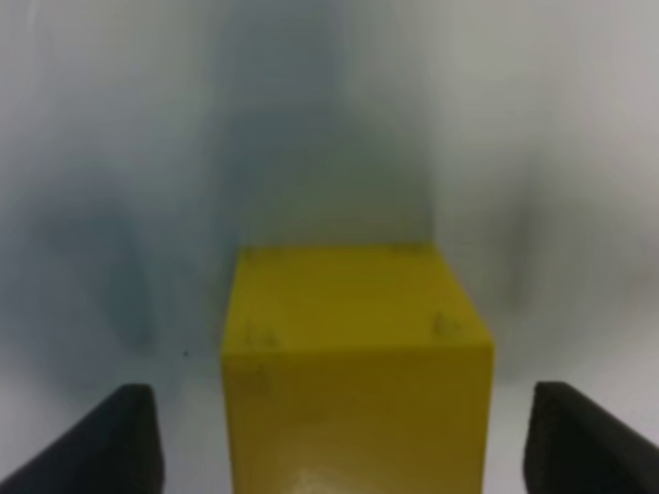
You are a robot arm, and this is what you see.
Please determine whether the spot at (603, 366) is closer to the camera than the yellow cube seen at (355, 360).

no

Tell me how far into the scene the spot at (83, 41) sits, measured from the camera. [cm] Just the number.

11.5

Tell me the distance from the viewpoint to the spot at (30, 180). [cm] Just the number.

12.3

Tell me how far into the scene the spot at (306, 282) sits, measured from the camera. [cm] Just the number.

12.1

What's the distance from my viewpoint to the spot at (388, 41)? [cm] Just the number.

11.8

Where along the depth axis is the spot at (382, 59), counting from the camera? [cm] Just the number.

11.9

